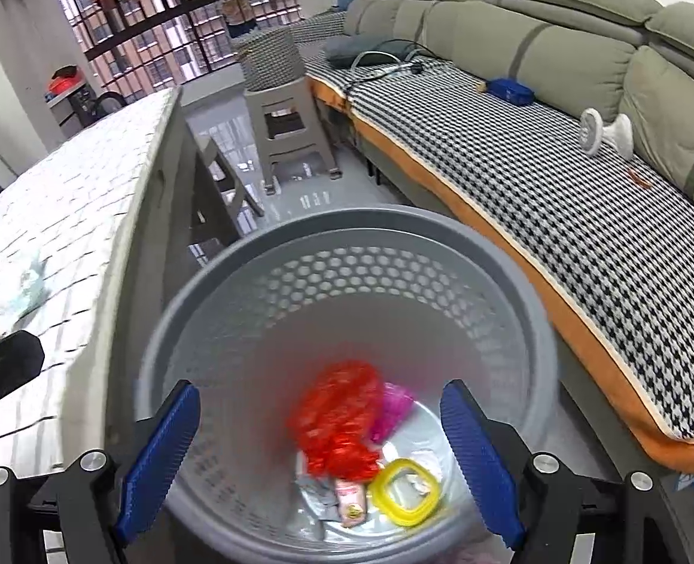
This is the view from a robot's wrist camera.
- For the red plastic bag at (338, 423) and the grey perforated basket at (437, 244), whose distance to the camera is larger?
A: the red plastic bag
B: the grey perforated basket
- A
- Pixel (246, 387) vs pixel (125, 98): is the first one nearer the camera?
A: No
B: Yes
- B
- Estimate depth: the small wrapper at (350, 501).
A: 57.5 cm
B: 34.7 cm
C: 158.6 cm
D: 95.5 cm
- B
- Give the depth of pixel (428, 97) relative to the camera.
A: 62.0 cm
B: 108.2 cm
- B
